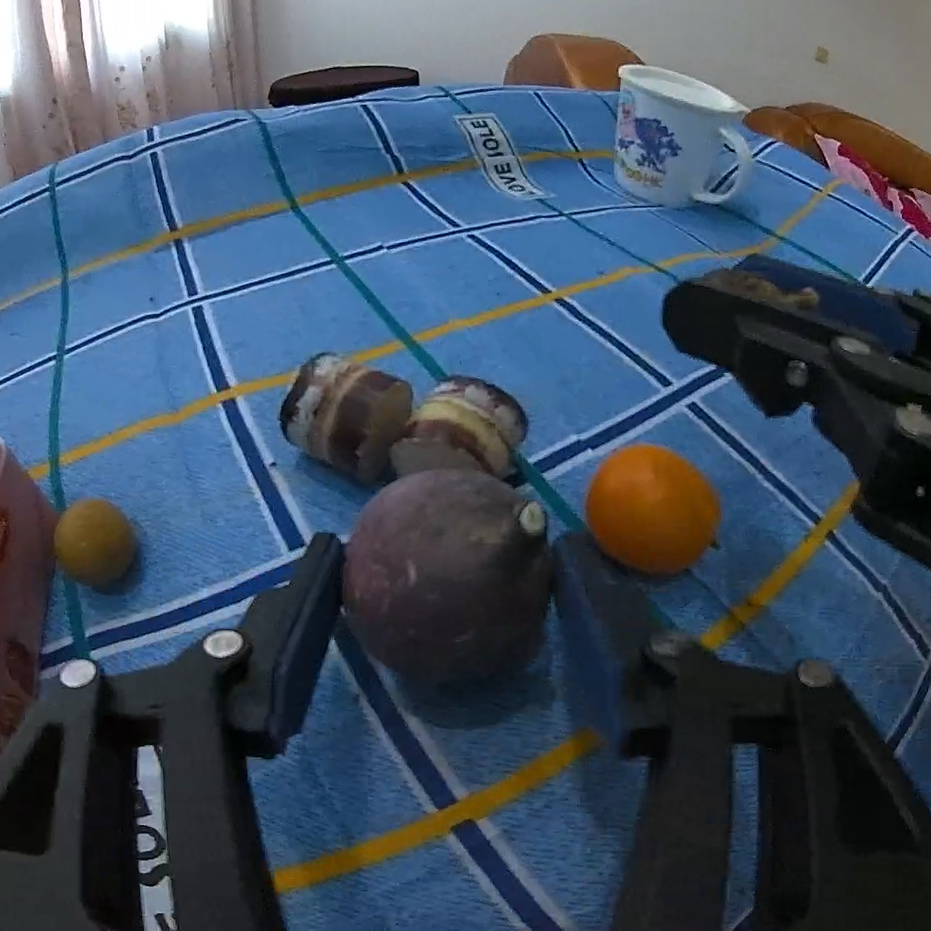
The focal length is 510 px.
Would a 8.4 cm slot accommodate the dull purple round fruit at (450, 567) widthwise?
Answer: Yes.
